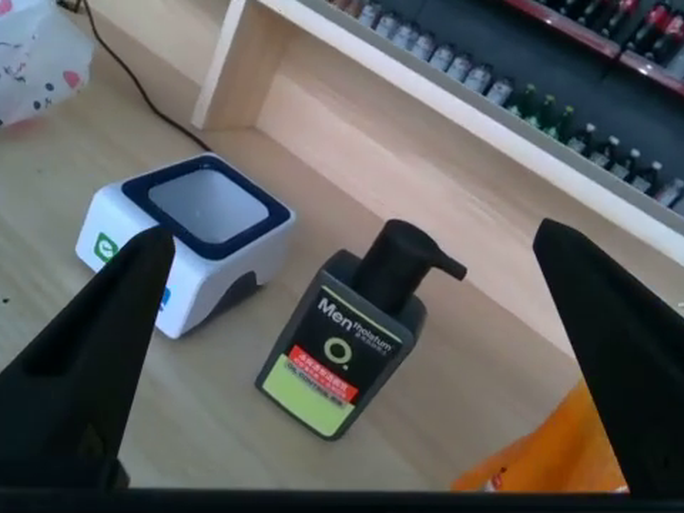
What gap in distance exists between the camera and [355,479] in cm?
26.4

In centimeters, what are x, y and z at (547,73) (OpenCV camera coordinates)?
(76.4, -68.2, 175.6)

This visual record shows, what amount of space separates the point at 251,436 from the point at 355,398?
0.06 m

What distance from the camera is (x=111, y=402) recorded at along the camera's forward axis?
0.08 metres

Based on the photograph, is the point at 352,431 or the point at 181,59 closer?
the point at 352,431

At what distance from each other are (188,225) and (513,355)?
1.105 feet

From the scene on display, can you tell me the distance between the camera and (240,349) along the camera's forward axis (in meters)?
0.30

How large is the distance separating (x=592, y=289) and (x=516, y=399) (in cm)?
34.2

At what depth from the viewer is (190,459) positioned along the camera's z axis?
0.23 m

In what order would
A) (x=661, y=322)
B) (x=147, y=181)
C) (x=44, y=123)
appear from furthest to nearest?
(x=44, y=123)
(x=147, y=181)
(x=661, y=322)

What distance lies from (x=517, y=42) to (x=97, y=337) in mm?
2018

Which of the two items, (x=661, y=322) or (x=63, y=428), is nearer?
(x=63, y=428)

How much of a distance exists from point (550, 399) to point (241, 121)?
47.3 centimetres

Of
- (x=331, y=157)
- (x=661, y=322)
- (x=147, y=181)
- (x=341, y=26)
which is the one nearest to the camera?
(x=661, y=322)

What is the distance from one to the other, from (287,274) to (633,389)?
1.058 feet

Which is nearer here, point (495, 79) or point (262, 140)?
point (262, 140)

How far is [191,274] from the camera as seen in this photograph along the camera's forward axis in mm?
258

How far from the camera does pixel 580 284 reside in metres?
0.10

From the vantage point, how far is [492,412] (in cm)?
37.6

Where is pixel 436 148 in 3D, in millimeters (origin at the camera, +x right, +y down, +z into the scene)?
(103, -118, 516)

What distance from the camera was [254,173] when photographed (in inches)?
20.44

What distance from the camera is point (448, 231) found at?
53.8cm

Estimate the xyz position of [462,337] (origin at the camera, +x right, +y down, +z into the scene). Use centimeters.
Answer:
(11.3, 7.6, 44.6)
